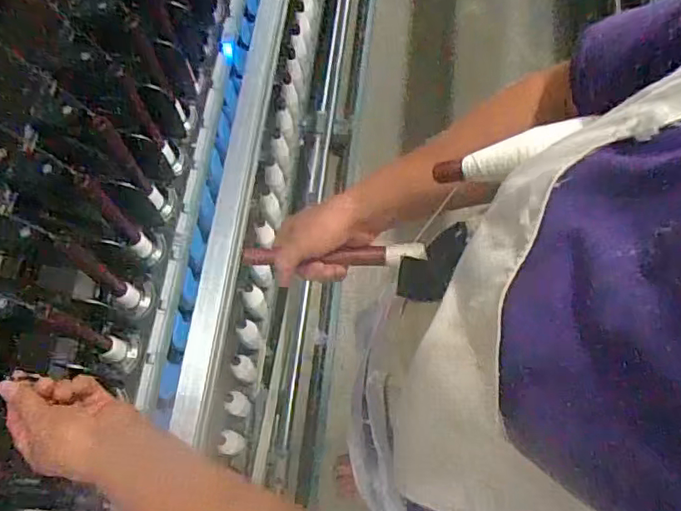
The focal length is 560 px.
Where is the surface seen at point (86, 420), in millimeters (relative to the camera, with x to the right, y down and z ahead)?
(-205, 134, 455)

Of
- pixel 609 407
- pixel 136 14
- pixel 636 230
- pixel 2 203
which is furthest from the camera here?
pixel 136 14

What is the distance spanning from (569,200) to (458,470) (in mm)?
137

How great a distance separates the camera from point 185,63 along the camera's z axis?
825 mm

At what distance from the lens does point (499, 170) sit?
16.52 inches

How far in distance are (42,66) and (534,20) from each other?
1.266m

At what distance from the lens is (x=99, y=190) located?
0.652 m

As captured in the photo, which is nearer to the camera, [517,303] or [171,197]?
[517,303]

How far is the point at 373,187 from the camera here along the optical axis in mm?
535

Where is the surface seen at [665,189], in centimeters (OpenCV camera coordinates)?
(13.7, -2.8, 23.8)

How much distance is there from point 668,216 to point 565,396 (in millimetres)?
87

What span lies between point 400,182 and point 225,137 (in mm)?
531

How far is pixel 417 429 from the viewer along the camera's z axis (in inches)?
11.23

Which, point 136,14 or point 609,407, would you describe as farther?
point 136,14

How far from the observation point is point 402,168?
1.721 feet

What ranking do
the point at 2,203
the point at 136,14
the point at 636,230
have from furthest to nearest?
the point at 136,14 → the point at 2,203 → the point at 636,230

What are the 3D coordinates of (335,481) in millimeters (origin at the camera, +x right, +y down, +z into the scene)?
(-12, 518, 1289)

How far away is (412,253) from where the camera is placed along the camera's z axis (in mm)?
592

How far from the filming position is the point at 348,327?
1346 millimetres

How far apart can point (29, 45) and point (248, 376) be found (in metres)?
0.806

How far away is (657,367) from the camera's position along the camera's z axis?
215mm

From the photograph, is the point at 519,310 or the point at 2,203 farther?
the point at 2,203

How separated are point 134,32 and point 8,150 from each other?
0.700 feet
